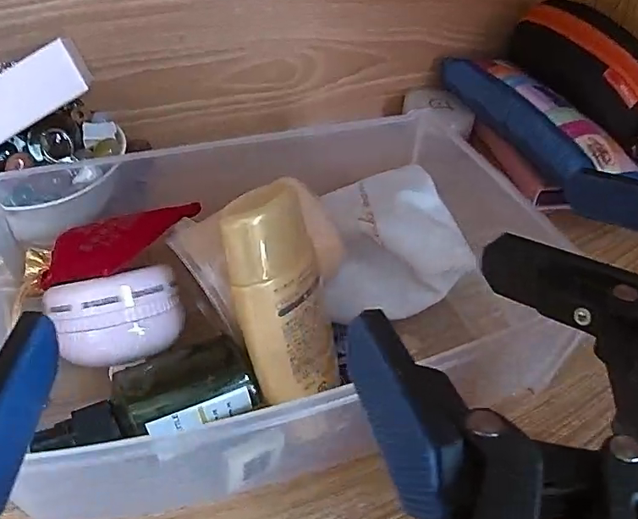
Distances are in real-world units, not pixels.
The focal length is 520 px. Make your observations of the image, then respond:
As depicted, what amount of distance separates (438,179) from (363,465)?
6.15 inches

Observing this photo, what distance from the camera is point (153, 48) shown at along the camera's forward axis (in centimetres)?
32.1

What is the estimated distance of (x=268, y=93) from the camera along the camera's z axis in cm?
38.5

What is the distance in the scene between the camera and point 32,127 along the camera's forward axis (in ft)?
0.84

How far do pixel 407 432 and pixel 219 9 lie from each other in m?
0.32

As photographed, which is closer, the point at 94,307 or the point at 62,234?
the point at 94,307

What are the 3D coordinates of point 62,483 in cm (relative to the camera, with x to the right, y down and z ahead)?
(-7.9, 7.7, 14.5)

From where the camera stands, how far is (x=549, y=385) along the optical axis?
266mm

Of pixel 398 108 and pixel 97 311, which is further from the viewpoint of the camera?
pixel 398 108

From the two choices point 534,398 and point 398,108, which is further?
point 398,108

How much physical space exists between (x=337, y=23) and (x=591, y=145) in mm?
216

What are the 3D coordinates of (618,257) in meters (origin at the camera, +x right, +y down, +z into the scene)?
(0.232, 0.007, 0.352)

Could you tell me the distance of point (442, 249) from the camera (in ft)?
0.81

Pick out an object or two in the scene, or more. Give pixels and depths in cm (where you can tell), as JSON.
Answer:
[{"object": "white cloth", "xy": [408, 249], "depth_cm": 24.2}, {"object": "clear plastic bin", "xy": [170, 455]}, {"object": "dark green bottle", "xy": [189, 387], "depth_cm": 19.1}, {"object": "pink round jar", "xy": [115, 316], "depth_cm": 19.5}, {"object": "red pouch", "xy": [119, 240], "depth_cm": 22.3}]

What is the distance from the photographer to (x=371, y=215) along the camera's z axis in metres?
0.26

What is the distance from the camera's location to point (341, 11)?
1.207 feet

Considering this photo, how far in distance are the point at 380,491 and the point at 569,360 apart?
5.57 inches

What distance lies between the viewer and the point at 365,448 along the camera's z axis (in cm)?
22.1
